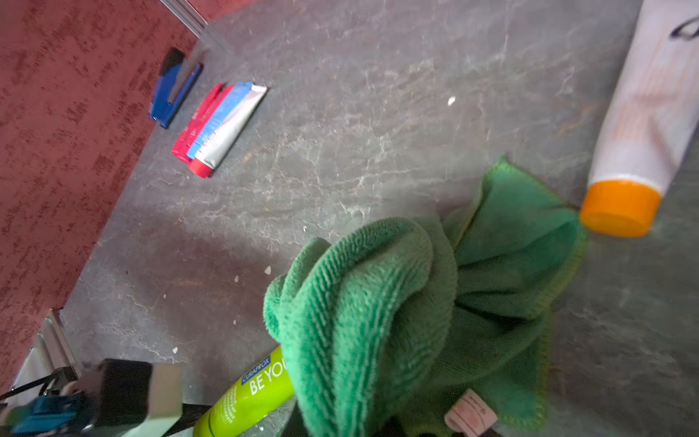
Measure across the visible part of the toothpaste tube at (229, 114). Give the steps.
Actual span: about 16.9 cm
Edges: (192, 172), (250, 82)
Apparent span = sqrt((250 - 192)^2 + (172 - 82)^2) = 107 px
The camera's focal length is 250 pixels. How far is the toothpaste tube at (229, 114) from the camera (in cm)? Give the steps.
Depth = focal length * actual span / apparent span = 250 * 16.9 / 107 = 39.5 cm
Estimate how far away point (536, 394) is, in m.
0.138
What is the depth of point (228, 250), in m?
0.313
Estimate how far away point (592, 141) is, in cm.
16.6
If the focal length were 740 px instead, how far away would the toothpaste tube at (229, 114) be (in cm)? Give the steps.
Depth = focal length * actual span / apparent span = 740 * 16.9 / 107 = 116.9 cm
